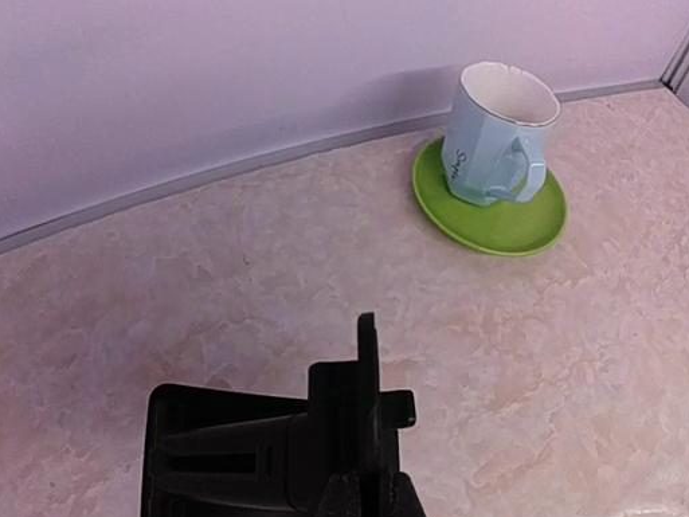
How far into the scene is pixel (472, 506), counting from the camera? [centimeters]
27.6 cm from the camera.

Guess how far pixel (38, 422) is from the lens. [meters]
Roughly 0.279 m from the viewpoint.

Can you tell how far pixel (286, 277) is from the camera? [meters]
Pixel (286, 277) sits about 0.366 m away.

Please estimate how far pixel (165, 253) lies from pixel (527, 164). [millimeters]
They're about 297 mm apart.

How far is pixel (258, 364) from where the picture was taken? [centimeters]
The camera is 32.3 cm from pixel (258, 364).

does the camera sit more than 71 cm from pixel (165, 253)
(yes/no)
No.

